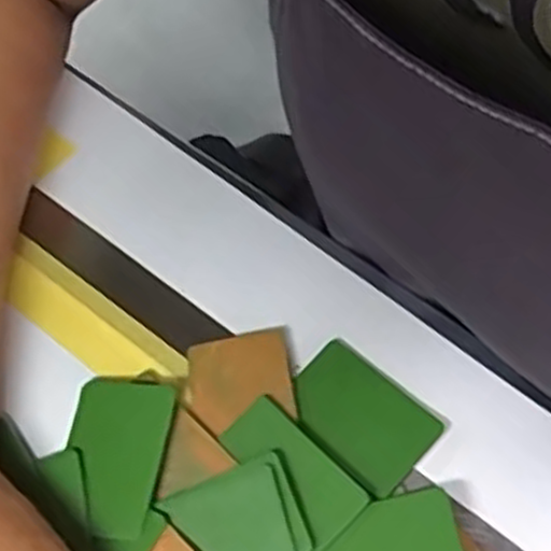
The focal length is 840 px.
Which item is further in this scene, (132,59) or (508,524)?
(132,59)

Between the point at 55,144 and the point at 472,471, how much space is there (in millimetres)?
210

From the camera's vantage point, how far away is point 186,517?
0.879 ft

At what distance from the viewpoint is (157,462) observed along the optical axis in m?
0.277

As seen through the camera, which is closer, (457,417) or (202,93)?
(457,417)

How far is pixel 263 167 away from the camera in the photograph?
474mm

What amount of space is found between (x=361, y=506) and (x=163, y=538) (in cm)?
6.3

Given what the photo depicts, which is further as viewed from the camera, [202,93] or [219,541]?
[202,93]

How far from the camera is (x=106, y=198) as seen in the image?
1.139 ft

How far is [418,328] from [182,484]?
9.9 cm

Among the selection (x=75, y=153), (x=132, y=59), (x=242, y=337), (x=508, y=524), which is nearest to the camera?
(x=508, y=524)

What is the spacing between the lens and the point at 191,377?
29.9 cm

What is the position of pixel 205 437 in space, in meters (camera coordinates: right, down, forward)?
(-0.024, 0.055, 0.285)

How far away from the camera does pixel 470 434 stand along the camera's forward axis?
0.932 ft

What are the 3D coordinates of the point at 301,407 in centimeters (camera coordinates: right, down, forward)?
(0.9, 4.5, 28.9)

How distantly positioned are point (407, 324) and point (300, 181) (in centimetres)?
17.4

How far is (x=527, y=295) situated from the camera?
0.798ft

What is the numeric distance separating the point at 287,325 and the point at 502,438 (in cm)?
8.6

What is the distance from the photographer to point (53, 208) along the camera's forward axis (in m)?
0.336

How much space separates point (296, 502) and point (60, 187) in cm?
16.5

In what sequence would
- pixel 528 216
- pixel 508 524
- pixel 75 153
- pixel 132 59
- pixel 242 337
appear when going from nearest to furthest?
pixel 528 216
pixel 508 524
pixel 242 337
pixel 75 153
pixel 132 59

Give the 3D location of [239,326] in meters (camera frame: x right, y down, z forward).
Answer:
(-0.013, 0.019, 0.312)

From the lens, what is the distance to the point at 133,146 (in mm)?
360
